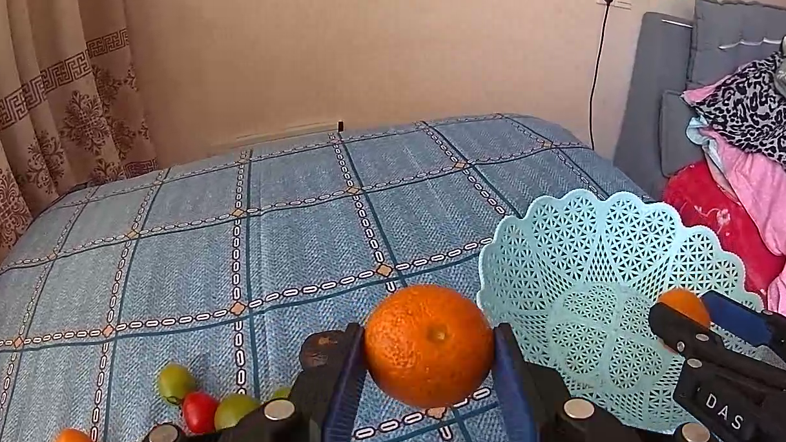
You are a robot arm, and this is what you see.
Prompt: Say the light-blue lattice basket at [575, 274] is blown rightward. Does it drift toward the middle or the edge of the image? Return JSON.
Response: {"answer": "the edge"}

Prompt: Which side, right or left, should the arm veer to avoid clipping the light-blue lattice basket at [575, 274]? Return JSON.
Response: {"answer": "left"}

